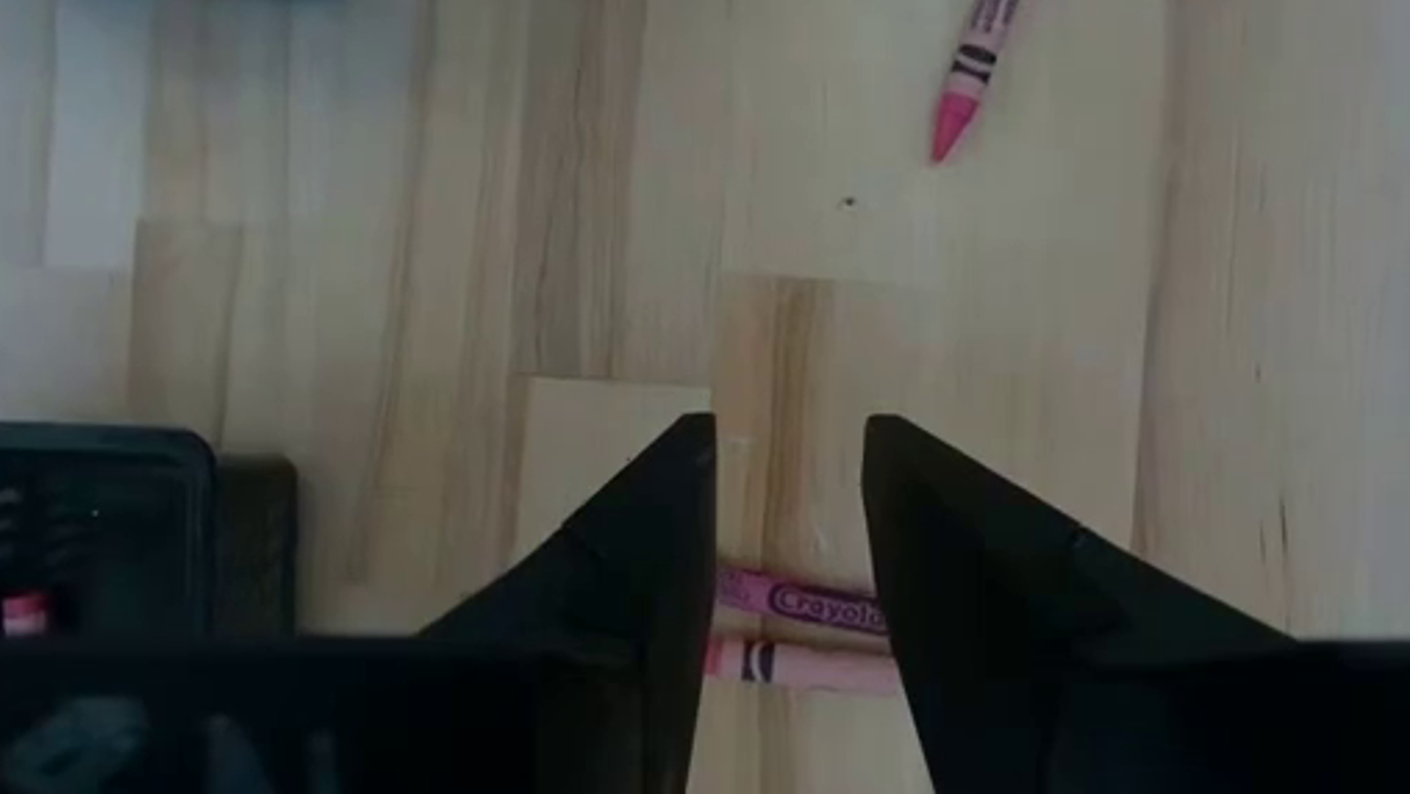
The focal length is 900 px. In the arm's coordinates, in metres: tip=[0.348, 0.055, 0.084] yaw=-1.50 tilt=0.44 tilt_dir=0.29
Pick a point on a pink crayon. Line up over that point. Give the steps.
Pink crayon: at (797, 609)
Where the gripper would land: (813, 420)
Gap right in the picture ≈ -0.004 m
Gap up in the picture ≈ -0.040 m
Picture right, in the arm's axes = (cos(yaw), sin(yaw)) = (cos(-1.50), sin(-1.50)) = (0.071, -0.997)
Picture up, in the arm's axes = (-sin(yaw), cos(yaw)) = (0.997, 0.071)
Move = gap right * picture right + gap up * picture up = -0.004 * (0.071, -0.997) + (-0.040) * (0.997, 0.071) = (-0.040, 0.001) m
Goal = tip + move = (0.348, 0.055) + (-0.040, 0.001) = (0.308, 0.056) m
Length of the move = sqrt((-0.040)^2 + 0.001^2) = 0.040 m
Lined up before moving (within 0.02 m)? 0.040 >= 0.02, so no
